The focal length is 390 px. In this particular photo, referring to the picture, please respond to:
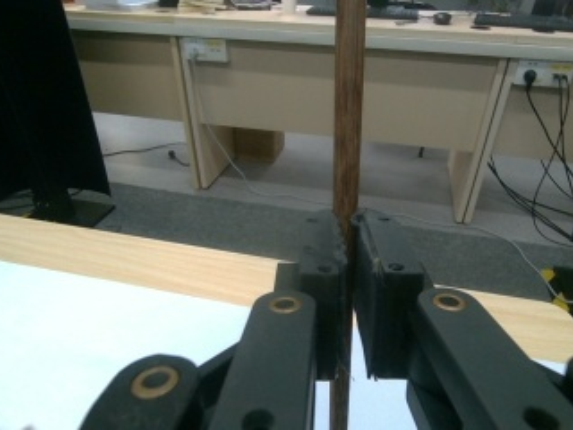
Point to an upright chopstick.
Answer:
[346,108]

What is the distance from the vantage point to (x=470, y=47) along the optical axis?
4.033 feet

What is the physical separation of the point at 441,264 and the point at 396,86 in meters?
0.67

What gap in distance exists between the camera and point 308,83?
1474 millimetres

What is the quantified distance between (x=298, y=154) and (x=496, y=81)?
1148mm

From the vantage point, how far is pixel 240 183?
1.95m

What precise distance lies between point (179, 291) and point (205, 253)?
6.6cm

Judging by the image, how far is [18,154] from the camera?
4.824 ft

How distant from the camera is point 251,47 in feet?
4.78

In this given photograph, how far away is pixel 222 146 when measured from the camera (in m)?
1.99

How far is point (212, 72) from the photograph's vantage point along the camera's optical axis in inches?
61.55

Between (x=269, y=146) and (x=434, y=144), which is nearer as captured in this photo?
(x=434, y=144)

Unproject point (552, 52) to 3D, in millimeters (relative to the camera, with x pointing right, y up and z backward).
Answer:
(842, 514, -1175)

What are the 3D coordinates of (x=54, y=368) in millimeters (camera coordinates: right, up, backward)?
(-189, -125, -327)

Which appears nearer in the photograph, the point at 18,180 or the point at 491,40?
the point at 491,40

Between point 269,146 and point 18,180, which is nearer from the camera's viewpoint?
point 18,180

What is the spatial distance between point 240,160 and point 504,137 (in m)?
1.30

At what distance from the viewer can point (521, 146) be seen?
1.38 meters
